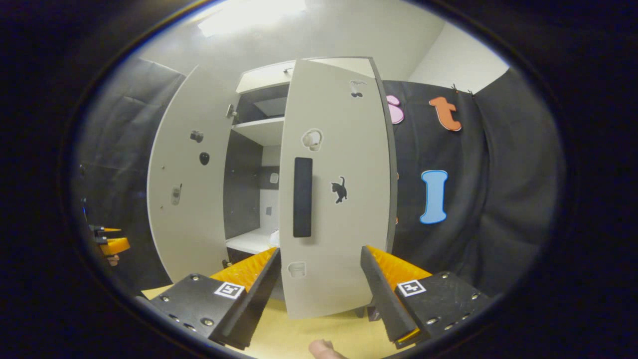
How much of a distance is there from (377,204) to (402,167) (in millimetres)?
521

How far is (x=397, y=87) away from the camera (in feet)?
2.48

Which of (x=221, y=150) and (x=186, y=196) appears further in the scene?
(x=221, y=150)

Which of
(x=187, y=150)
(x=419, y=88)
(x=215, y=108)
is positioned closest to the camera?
(x=187, y=150)

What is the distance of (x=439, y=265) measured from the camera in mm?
630

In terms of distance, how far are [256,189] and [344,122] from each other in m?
0.54

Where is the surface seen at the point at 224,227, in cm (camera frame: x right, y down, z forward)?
(-32.2, 16.8, 44.8)

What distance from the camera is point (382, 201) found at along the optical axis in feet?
1.13

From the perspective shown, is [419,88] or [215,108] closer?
[215,108]

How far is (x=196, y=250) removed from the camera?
11.42 inches

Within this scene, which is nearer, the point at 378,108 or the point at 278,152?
the point at 378,108

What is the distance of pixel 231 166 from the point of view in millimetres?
491

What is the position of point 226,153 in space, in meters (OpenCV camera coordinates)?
(-0.306, -0.109, 0.446)

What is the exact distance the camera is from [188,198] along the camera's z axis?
0.29 metres

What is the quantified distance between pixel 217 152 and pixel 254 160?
0.869 feet

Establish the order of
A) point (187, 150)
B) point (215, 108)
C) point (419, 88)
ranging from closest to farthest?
point (187, 150), point (215, 108), point (419, 88)

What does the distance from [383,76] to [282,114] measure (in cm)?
204.0

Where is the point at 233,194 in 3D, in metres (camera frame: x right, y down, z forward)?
(-0.312, 0.047, 0.509)

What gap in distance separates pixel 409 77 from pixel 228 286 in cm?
275.1

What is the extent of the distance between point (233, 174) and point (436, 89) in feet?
4.21

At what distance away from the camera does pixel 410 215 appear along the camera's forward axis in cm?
71.9

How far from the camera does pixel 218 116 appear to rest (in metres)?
0.37

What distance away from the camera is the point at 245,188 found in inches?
23.58
